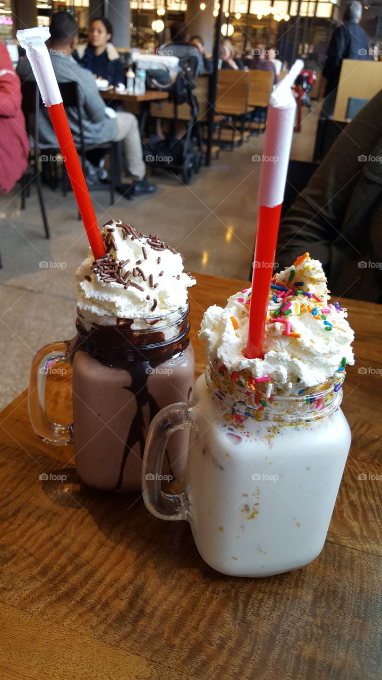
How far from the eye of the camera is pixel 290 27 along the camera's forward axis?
7559 millimetres

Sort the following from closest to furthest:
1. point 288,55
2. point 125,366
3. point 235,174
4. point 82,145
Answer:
point 125,366 → point 82,145 → point 235,174 → point 288,55

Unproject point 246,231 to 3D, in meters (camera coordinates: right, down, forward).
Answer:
(0.40, -0.78, 3.67)

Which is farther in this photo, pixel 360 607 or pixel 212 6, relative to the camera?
pixel 212 6

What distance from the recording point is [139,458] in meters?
0.63

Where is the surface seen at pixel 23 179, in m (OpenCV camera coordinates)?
(-1.32, -1.26, 4.03)

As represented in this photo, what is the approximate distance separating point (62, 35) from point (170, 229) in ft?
5.22

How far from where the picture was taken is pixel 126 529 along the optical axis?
628mm

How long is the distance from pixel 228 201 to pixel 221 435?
407 cm

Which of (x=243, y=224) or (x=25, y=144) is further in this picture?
(x=243, y=224)

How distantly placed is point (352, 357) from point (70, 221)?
3.35 metres

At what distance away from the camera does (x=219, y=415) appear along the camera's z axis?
514mm

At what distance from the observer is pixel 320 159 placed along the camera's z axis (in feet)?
8.65

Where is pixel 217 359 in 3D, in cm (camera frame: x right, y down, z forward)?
(3, 2, 49)

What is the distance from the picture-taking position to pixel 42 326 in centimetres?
229

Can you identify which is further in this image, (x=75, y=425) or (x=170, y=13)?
(x=170, y=13)

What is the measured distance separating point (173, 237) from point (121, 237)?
9.48 ft

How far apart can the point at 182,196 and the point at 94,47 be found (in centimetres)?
170

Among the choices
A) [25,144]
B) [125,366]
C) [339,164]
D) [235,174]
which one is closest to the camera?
[125,366]

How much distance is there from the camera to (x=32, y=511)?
2.12 feet

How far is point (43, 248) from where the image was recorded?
311cm

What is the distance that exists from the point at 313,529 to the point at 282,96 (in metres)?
0.43

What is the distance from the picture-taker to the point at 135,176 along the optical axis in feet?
14.8
